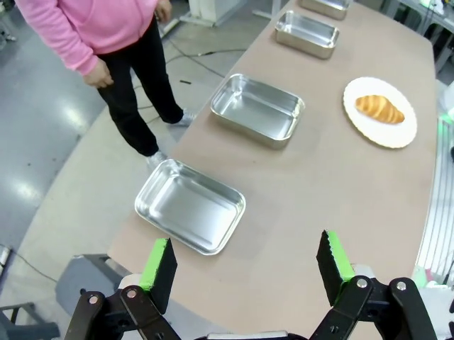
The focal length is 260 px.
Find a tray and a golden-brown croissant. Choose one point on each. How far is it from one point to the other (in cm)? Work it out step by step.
Tray: pixel (194, 208), depth ≈ 49.8 cm
Golden-brown croissant: pixel (376, 106), depth ≈ 54.0 cm
Offset in the image plane ≈ 48.7 cm
Depth offset = 54.0 − 49.8 = 4.2 cm
Distance = √(offset in the image plane² + depth offset²) = √(48.7² + 4.2²) = 48.9 cm
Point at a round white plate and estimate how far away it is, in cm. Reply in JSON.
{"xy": [394, 136], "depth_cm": 53.8}
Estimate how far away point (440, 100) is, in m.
0.746
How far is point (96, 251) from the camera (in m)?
1.379
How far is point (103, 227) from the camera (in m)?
1.436
